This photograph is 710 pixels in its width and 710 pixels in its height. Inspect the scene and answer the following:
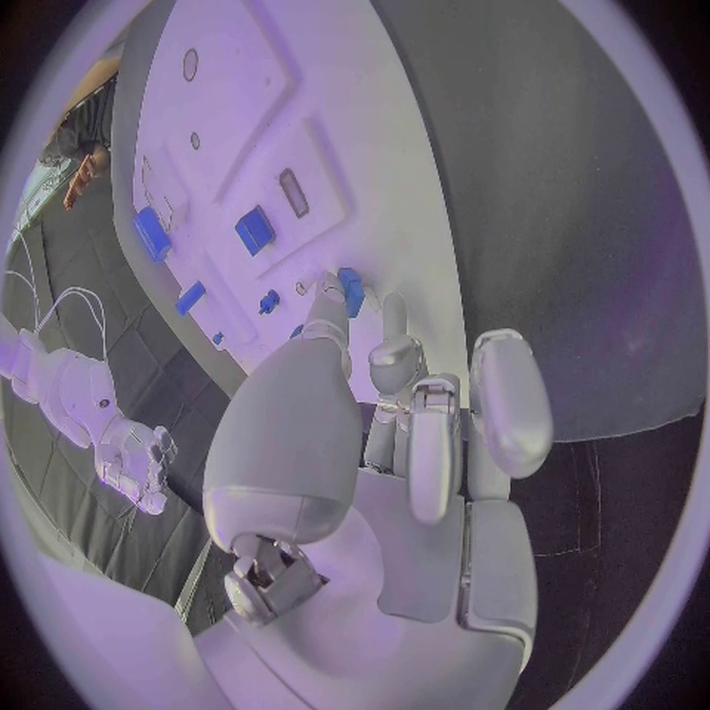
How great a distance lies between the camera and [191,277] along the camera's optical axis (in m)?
0.196

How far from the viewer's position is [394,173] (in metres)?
0.086

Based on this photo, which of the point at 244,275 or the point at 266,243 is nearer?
the point at 266,243

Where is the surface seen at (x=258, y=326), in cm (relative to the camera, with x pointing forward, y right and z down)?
(22.1, -12.1, -2.9)

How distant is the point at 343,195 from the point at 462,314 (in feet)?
0.316

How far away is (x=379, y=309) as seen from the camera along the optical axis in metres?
0.145

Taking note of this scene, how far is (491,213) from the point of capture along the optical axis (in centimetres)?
8.3

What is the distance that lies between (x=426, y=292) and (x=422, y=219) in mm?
39

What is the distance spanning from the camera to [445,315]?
0.128m

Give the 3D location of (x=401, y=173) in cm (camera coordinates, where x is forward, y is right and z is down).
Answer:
(8.5, 2.2, -7.5)

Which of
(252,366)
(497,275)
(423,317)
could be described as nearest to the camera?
(497,275)

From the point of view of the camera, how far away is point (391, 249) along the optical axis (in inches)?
4.46

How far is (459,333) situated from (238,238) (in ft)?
0.619

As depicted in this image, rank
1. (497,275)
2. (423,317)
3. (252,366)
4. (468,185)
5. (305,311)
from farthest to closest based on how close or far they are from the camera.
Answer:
(252,366), (305,311), (423,317), (497,275), (468,185)

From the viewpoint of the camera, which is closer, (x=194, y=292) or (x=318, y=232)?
(x=318, y=232)

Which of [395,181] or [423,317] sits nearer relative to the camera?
[395,181]

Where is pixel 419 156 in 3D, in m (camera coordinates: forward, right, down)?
(0.076, 0.030, -0.079)

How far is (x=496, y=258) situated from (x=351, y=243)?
0.090m

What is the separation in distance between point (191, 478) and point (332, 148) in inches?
52.80

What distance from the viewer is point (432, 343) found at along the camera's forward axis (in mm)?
147

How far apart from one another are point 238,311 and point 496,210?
25.4 centimetres

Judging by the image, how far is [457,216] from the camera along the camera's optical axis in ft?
0.302

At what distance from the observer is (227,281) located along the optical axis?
0.630 ft
